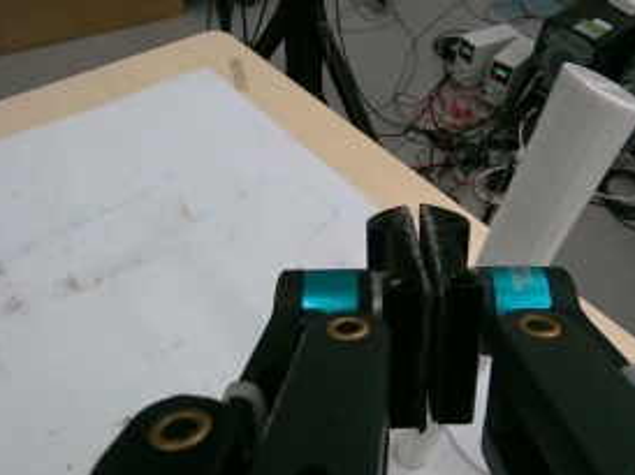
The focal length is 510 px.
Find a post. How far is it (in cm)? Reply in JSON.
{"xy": [559, 163], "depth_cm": 12.0}
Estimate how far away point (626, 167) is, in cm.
154.3
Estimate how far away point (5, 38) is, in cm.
153.8
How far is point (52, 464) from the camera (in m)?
0.287
